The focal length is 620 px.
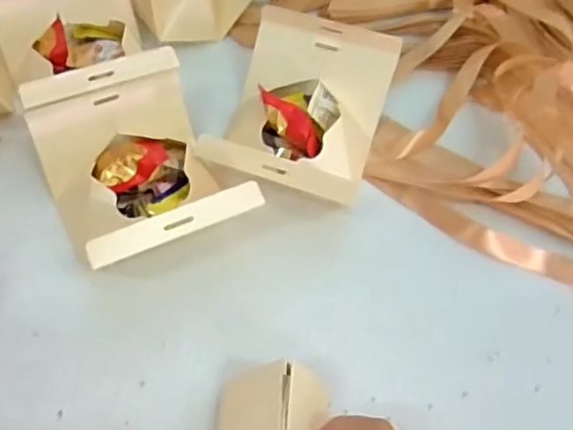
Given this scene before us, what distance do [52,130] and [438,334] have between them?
335 millimetres

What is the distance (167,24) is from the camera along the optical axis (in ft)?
1.904

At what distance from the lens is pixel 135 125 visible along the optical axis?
0.503m

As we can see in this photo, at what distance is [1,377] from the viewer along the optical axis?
0.412 m

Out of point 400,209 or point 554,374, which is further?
point 400,209

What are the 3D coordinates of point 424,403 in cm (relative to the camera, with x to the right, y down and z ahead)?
(9.5, 13.0, 43.4)

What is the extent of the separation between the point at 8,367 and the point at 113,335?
0.073m

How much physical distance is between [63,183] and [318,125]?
0.212 metres

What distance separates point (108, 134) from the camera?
0.496m

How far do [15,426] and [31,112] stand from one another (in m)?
0.229

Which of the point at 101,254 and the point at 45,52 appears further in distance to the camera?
the point at 45,52

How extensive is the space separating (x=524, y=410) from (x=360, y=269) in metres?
0.151

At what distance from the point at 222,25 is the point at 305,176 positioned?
230mm

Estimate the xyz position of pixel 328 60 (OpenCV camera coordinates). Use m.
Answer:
(0.037, -0.137, 0.552)

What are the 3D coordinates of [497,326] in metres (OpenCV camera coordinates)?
(0.160, 0.085, 0.480)

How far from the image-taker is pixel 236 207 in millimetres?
434

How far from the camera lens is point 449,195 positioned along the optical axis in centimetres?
54.3

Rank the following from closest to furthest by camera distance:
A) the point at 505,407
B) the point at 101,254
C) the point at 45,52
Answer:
the point at 101,254
the point at 505,407
the point at 45,52

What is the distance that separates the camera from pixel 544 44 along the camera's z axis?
64.0 centimetres

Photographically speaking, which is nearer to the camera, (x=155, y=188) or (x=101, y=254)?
(x=101, y=254)

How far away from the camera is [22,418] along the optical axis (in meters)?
0.399

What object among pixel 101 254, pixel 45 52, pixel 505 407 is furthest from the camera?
pixel 45 52

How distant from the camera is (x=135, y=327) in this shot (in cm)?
44.5
